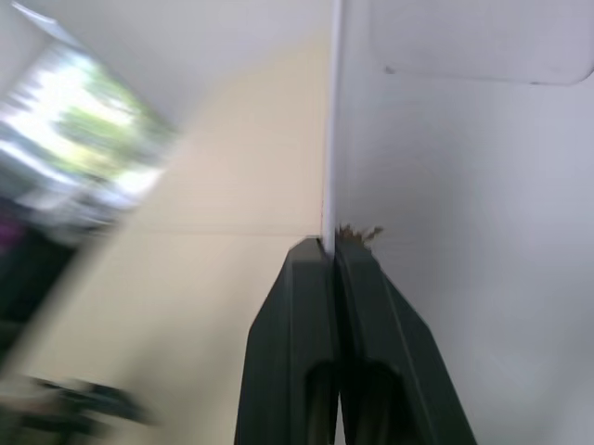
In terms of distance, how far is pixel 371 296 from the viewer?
6.7 cm

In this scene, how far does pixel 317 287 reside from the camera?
2.70 inches

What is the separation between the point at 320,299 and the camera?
66 millimetres

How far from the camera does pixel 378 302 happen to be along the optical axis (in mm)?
66

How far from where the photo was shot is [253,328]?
0.07 metres

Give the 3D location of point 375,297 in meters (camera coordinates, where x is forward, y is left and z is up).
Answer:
(0.067, -0.015, -0.014)

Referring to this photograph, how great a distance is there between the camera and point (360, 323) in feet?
0.21

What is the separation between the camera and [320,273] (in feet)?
0.24

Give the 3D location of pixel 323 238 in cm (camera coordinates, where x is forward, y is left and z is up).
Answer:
(8.9, -0.8, -0.4)

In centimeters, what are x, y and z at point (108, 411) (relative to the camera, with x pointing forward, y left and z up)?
(26.8, 13.6, -14.0)

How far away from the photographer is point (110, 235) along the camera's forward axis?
82.5cm

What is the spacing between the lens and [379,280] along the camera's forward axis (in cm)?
7.0
